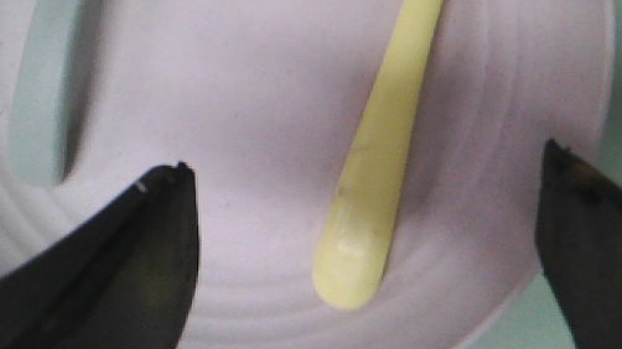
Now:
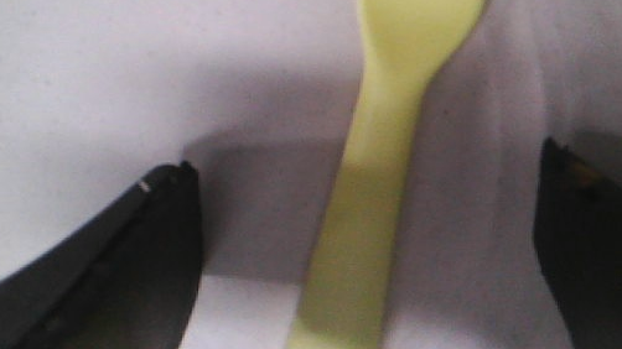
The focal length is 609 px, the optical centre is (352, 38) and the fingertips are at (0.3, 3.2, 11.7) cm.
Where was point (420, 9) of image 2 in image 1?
out of view
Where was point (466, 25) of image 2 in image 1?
out of view
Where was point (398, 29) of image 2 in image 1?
out of view
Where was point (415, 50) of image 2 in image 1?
out of view
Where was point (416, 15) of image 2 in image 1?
out of view
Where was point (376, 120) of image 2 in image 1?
[413, 15]
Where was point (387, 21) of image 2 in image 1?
out of view
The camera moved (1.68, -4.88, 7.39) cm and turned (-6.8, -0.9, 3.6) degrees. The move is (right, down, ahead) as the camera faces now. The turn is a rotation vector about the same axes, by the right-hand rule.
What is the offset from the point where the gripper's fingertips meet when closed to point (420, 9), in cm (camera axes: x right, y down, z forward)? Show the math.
Same point in image 1: out of view, so can't triangulate
Estimated depth ≈ 11.8 cm
Right of the camera = (x − centre x) × depth ÷ focal length = (420 − 352) × 11.8 ÷ 609 = 1.3 cm
Down from the camera = (y − centre y) × depth ÷ focal length = (9 − 38) × 11.8 ÷ 609 = -0.6 cm
Offset = (right, down, depth) − fingertips = (1.3, -0.6, 11.8) − (0.3, 3.2, 11.7) = (1.0, -3.8, 0.1) cm
If I closed now, would that point be between the fingertips? no
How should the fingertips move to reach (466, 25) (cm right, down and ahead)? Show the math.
Same point in image 1: out of view, so can't triangulate
Estimated depth ≈ 11.8 cm
Right of the camera = (x − centre x) × depth ÷ focal length = (466 − 352) × 11.8 ÷ 609 = 2.2 cm
Down from the camera = (y − centre y) × depth ÷ focal length = (25 − 38) × 11.8 ÷ 609 = -0.3 cm
Offset = (right, down, depth) − fingertips = (2.2, -0.3, 11.8) − (0.3, 3.2, 11.7) = (1.9, -3.5, 0.1) cm
If I closed now, would that point be between the fingertips? no
